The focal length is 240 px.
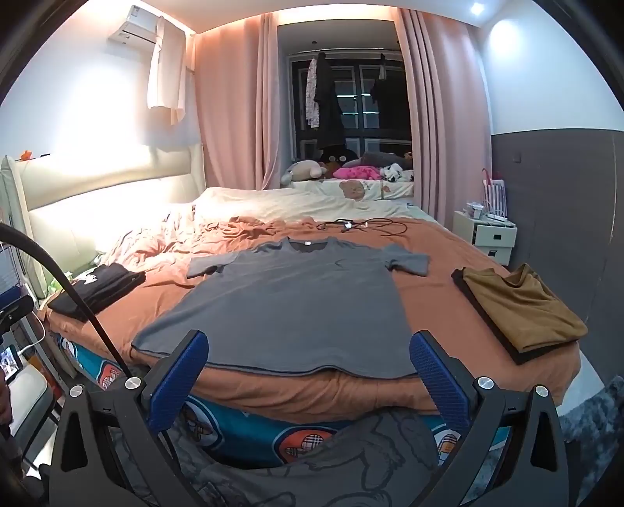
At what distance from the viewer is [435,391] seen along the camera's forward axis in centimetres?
8.3

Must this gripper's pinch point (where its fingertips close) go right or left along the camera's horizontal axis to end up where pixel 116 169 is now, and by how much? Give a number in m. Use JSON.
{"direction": "left", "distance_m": 0.998}

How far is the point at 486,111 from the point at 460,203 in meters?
0.85

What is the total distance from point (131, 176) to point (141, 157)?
151 mm

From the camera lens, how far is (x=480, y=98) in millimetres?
1344

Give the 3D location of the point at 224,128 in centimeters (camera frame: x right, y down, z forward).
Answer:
(-68.9, -102.1, 163.9)

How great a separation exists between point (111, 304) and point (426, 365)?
47.9cm

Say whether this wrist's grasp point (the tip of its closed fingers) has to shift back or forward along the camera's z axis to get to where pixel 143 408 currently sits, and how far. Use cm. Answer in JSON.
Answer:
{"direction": "back", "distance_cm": 7.3}

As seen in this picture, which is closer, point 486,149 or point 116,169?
point 116,169

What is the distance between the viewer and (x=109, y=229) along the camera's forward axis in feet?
2.86

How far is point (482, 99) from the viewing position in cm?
134.0

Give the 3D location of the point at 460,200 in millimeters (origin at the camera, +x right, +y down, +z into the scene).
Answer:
(1105, -461, 1633)

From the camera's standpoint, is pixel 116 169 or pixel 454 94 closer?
pixel 116 169

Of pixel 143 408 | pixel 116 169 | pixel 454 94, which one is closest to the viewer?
pixel 143 408

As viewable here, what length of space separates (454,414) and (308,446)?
16.13 inches

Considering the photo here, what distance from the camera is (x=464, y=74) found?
4.222 ft

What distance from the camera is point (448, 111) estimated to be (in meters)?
1.44

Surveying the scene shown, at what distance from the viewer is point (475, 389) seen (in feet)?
0.21

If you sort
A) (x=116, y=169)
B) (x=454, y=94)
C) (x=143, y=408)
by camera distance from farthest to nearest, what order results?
(x=454, y=94)
(x=116, y=169)
(x=143, y=408)

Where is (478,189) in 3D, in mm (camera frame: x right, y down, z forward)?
(1267, -554, 1577)

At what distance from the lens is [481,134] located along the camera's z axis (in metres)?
1.45

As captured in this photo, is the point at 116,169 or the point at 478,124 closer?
the point at 116,169

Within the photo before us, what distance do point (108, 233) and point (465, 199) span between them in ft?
7.41

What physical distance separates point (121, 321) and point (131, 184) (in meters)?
1.11

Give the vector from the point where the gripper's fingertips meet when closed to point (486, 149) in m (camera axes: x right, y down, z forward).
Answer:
(1.347, -0.911, 1.349)

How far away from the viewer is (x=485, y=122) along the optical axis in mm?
1407

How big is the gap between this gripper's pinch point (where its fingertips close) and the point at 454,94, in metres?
2.10
